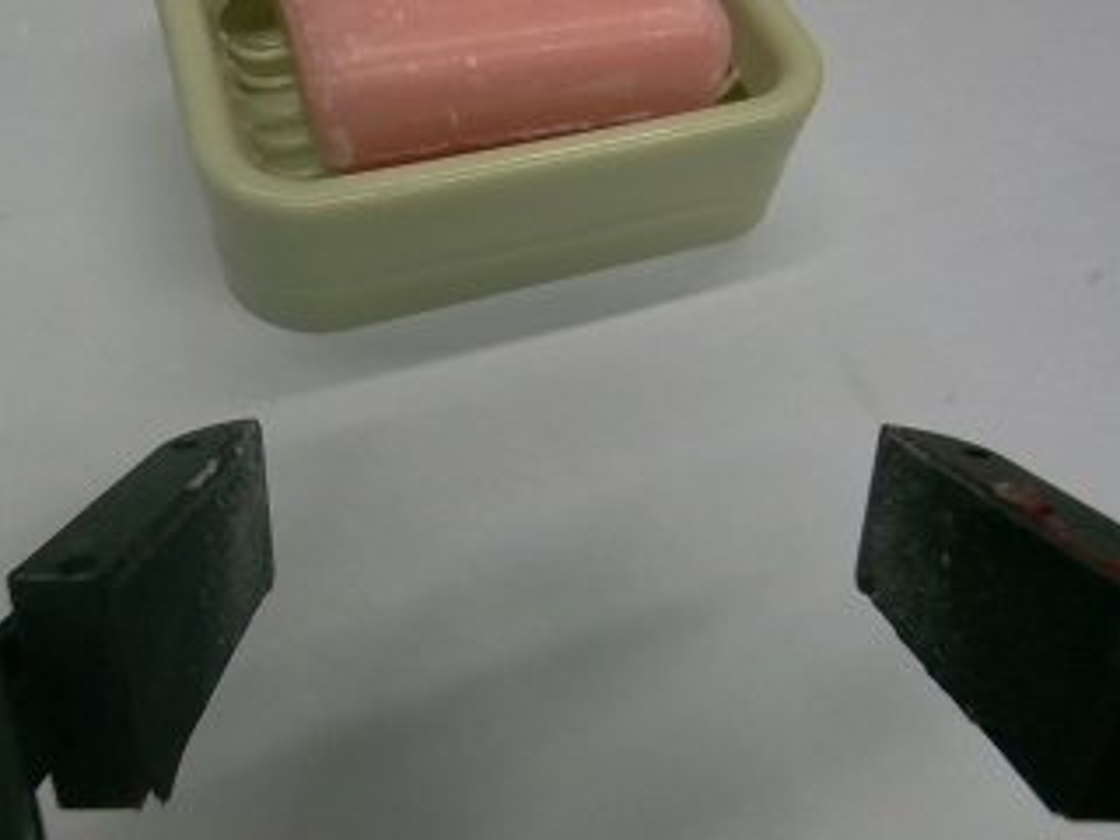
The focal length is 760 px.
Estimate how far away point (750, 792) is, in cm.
11.9
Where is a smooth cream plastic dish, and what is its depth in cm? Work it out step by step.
Location: (351, 250)
Endpoints: (197, 166), (782, 166)
Size in the image = 782 - 197 = 585 px
Real size ≈ 11.1 cm
Distance = focal length × real size / size in the image = 760 × 11.1 / 585 = 14.4 cm
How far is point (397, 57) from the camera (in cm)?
12.4
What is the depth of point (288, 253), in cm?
13.1
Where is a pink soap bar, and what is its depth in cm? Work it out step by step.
Location: (435, 78)
Endpoints: (302, 85), (719, 85)
Size in the image = 719 - 302 = 417 px
Real size ≈ 7.5 cm
Distance = focal length × real size / size in the image = 760 × 7.5 / 417 = 13.7 cm
